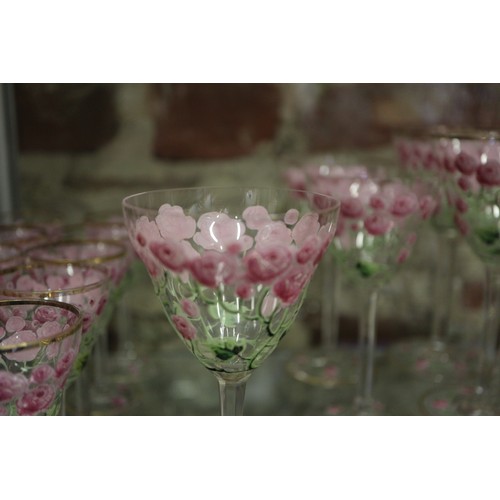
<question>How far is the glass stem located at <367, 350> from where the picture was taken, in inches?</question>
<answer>about 23.3 inches</answer>
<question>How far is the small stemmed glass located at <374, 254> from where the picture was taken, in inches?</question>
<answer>about 22.2 inches</answer>
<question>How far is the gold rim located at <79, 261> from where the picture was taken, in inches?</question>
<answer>about 19.9 inches</answer>
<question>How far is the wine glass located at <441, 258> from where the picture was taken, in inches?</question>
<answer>about 27.5 inches</answer>
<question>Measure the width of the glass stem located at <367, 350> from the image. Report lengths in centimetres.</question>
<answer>about 0.9 centimetres</answer>
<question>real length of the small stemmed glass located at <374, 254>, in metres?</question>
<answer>about 0.140 metres</answer>
